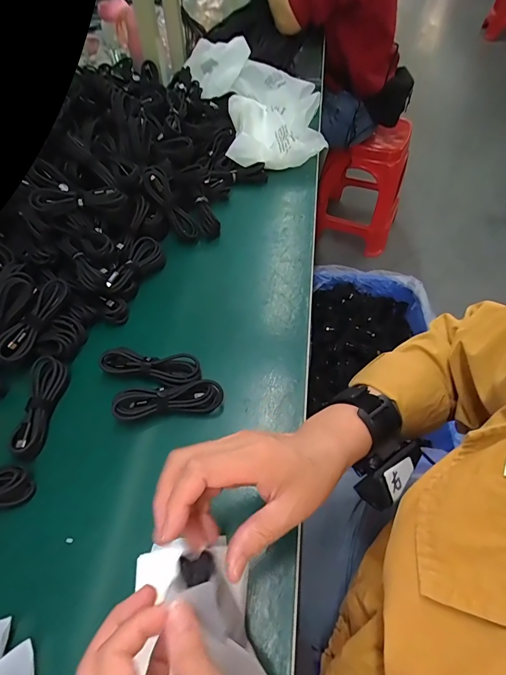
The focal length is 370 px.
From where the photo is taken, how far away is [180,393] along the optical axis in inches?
15.79

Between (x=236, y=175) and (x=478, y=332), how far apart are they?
0.465 meters

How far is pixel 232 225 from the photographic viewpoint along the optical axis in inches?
23.26

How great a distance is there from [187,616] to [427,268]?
176.2 cm

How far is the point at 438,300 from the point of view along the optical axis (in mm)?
1794

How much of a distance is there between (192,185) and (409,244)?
1.281m

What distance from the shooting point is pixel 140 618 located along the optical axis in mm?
211

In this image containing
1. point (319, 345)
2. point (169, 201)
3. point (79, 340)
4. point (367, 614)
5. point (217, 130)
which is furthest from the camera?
point (319, 345)

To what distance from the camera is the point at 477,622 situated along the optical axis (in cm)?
17.1

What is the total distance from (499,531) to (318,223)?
5.189 feet

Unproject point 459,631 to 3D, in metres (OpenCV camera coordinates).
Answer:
(0.096, 0.137, 0.173)

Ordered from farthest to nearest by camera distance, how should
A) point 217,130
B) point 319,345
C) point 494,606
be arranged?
point 319,345 → point 217,130 → point 494,606

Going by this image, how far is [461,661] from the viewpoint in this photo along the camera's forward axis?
0.543 ft

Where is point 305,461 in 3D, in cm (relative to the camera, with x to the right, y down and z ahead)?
(3.6, 8.5, 25.5)

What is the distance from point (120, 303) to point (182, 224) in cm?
15.6

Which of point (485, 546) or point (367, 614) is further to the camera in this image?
point (367, 614)

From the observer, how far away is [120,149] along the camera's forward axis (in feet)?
1.713

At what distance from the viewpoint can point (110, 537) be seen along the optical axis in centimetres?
37.3

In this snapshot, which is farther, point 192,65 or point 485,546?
point 192,65

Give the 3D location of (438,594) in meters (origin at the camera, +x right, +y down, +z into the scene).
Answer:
(0.093, 0.129, 0.187)

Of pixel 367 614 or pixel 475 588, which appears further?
pixel 367 614

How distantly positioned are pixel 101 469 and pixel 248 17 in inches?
45.03

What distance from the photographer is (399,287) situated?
118.8 cm
